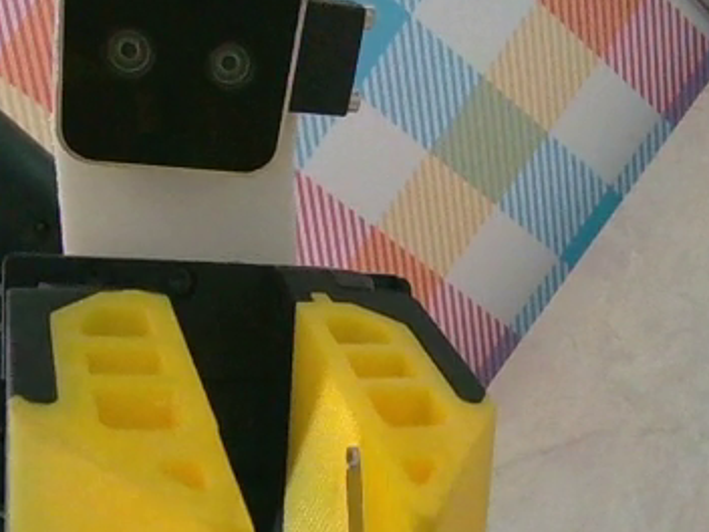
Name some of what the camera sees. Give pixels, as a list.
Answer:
- thin metal key (353,530)

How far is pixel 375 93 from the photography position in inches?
29.37

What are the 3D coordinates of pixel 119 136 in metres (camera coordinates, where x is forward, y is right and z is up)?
(0.154, -0.045, 0.025)

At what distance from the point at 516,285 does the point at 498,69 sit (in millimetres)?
208

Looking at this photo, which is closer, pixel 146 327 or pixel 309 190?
pixel 146 327

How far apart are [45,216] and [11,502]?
134mm

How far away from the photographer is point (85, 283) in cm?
15.0

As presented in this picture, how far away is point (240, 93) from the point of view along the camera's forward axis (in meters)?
0.155

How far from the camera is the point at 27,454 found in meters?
0.095

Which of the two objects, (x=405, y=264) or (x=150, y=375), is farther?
(x=405, y=264)

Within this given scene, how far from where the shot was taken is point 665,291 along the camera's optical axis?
1.952 ft

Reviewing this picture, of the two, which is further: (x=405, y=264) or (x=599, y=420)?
(x=405, y=264)

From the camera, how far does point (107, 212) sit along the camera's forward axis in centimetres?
16.3

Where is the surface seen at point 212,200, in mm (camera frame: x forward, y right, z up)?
(166, -29, 13)

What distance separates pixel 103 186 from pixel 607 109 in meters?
0.718

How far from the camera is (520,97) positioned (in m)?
0.777

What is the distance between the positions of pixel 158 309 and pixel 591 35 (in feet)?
2.428

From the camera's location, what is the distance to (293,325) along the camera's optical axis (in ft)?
0.503
